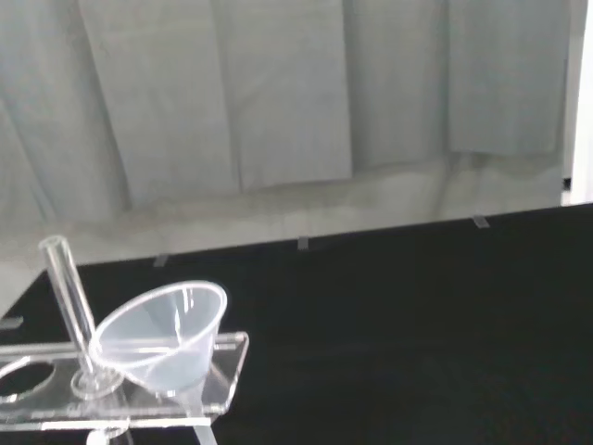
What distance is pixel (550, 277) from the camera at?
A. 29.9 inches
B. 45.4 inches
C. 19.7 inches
A.
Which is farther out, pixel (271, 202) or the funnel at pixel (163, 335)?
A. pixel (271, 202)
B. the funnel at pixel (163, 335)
A.
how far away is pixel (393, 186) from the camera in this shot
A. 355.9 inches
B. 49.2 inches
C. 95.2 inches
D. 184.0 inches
B.
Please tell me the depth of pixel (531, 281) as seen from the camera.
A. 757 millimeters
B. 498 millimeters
A.
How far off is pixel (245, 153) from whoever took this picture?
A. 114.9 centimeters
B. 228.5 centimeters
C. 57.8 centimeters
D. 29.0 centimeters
A.
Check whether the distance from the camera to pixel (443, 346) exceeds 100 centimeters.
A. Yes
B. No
B.
